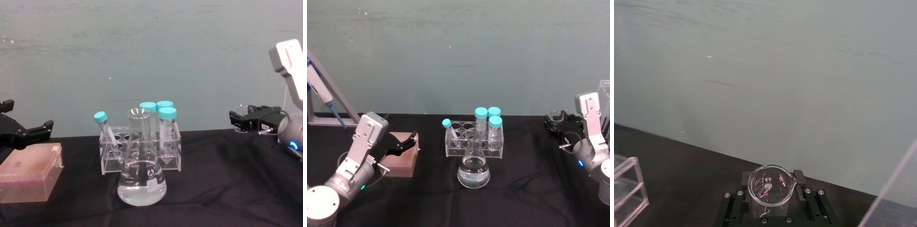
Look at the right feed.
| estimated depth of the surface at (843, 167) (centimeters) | 71.9 |
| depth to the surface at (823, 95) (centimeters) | 59.6 |
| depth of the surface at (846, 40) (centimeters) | 50.6 |
